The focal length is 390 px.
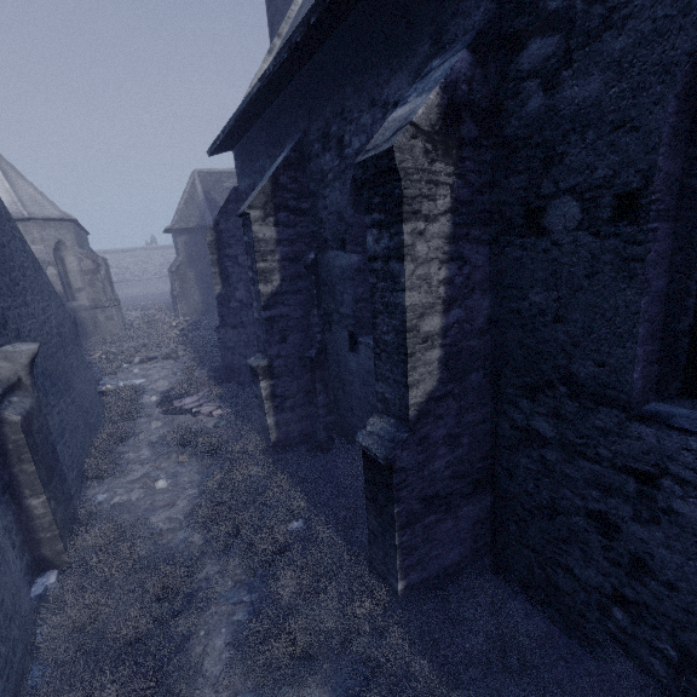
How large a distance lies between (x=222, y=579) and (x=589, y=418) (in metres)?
4.96

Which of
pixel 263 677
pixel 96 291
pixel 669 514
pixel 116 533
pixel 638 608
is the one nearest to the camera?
pixel 669 514

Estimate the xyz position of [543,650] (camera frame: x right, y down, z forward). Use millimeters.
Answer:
(1973, 3052, 3867)

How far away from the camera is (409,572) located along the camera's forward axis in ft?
13.8

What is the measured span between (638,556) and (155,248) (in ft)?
293

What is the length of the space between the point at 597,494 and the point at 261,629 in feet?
12.2

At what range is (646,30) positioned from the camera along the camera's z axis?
2.57m

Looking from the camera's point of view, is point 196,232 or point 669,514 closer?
point 669,514

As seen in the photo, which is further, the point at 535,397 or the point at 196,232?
the point at 196,232

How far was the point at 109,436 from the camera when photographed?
1012 centimetres

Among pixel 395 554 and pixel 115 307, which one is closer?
pixel 395 554

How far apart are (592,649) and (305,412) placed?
5.71 metres

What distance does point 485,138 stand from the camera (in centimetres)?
371

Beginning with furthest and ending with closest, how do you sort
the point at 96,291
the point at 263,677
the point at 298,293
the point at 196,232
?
the point at 196,232 → the point at 96,291 → the point at 298,293 → the point at 263,677

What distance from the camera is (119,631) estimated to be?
4.30 m

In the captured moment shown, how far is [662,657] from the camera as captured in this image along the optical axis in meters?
3.24

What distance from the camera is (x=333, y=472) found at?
7049 millimetres

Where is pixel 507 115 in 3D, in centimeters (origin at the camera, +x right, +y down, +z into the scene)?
(143, -209, 353)

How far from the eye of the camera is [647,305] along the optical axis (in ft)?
9.64

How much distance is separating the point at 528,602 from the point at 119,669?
456 cm

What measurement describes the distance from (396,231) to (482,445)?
260 centimetres

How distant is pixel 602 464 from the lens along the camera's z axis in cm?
338

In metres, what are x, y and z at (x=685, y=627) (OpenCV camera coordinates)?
(2.67, 2.21, 3.04)
